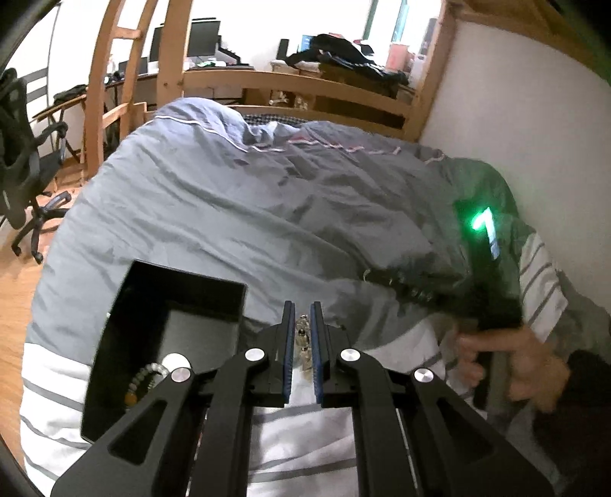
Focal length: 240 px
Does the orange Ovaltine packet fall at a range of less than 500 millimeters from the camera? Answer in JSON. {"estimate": null}
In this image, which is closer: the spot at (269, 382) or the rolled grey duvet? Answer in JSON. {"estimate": null}
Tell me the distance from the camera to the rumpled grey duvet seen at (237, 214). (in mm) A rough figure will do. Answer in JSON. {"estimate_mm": 325}
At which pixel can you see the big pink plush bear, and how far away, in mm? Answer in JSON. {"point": null, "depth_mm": null}
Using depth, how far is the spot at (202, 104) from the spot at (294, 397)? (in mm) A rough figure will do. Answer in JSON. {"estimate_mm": 638}
